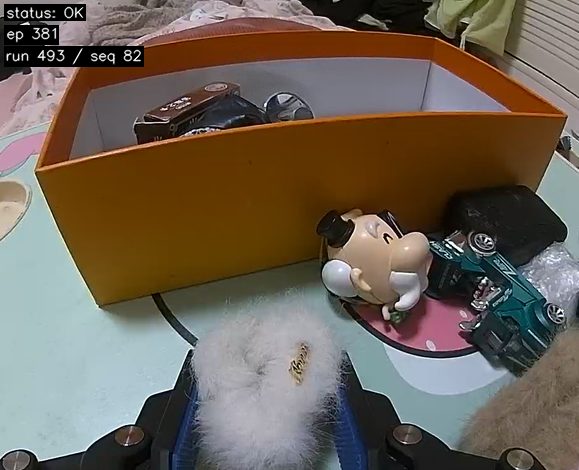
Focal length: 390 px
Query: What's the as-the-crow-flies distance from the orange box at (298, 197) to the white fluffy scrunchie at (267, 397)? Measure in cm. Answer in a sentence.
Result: distance from the orange box at (298, 197) to the white fluffy scrunchie at (267, 397) is roughly 7.6 cm
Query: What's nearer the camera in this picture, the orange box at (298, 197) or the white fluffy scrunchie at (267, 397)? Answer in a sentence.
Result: Depth-wise, of the orange box at (298, 197) and the white fluffy scrunchie at (267, 397), the nearer is the white fluffy scrunchie.
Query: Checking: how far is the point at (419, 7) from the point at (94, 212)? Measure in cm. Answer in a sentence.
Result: The segment joining the point at (419, 7) and the point at (94, 212) has a length of 125.9 cm.
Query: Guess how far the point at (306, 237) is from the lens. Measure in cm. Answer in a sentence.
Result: The estimated depth of the point at (306, 237) from the camera is 16.4 cm.
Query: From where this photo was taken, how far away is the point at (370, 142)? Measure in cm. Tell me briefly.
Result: The point at (370, 142) sits 13.8 cm from the camera.
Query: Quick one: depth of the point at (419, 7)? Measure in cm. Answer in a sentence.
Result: The camera sees the point at (419, 7) at a depth of 102.6 cm.
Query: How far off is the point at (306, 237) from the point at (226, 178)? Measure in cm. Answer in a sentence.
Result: The point at (226, 178) and the point at (306, 237) sit about 5.0 cm from each other.
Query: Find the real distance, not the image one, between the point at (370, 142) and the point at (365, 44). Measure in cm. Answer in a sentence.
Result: The distance from the point at (370, 142) to the point at (365, 44) is 14.8 cm.
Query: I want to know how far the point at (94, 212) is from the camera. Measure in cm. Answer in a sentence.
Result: The point at (94, 212) has a depth from the camera of 12.0 cm.
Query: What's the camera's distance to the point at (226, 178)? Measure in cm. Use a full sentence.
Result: The distance between the camera and the point at (226, 178) comes out to 12.9 cm.
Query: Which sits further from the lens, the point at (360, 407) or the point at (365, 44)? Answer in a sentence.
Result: Looking at the point at (365, 44) and the point at (360, 407), the one further back is the point at (365, 44).
